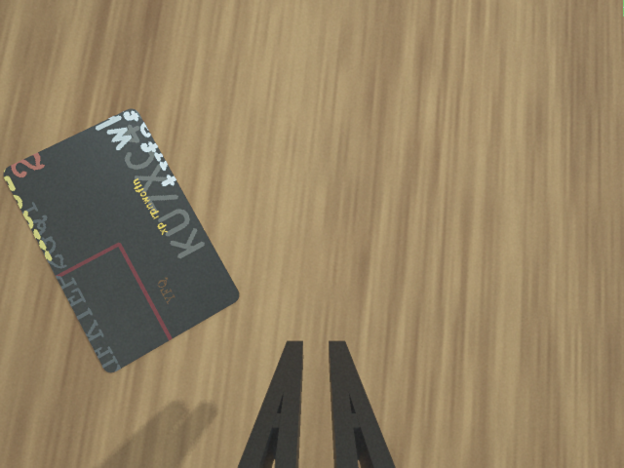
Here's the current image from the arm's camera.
[request] Guess how far the card is from the lens. A rough figure will do.
[reply] Approx. 146 millimeters.
[request] how far is the card off the gripper centerline, left or right? A rough figure will do.
[reply] 72 millimeters to the left.
[request] Does the spot at (619, 433) lie closer than 300 millimeters to the tips of the claw?
[reply] Yep.
[request] What advance is still needed to bring the fingertips level with the spot at (81, 329)? A rough figure will do.
[reply] Approx. 35 millimeters.
